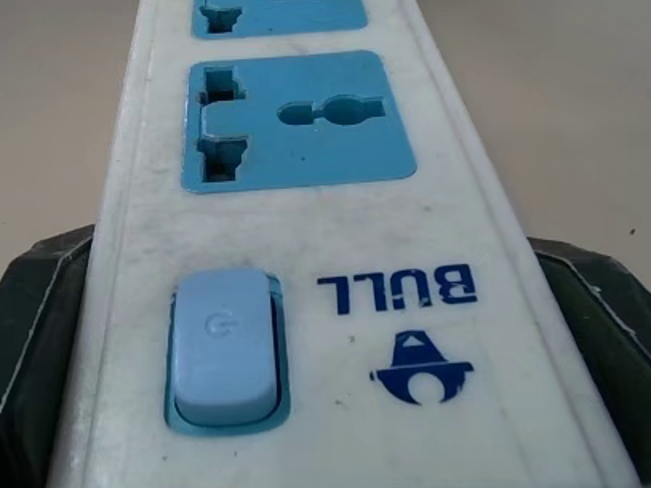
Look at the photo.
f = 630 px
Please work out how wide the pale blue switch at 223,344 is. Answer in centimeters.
I'd put it at 1.0 cm.
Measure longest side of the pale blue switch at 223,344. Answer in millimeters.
Estimated 16 mm.
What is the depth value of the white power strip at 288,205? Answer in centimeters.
8.0 cm.
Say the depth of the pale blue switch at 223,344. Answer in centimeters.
I'd say 6.4 cm.
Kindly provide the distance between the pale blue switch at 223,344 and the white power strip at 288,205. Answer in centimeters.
roughly 2.2 cm
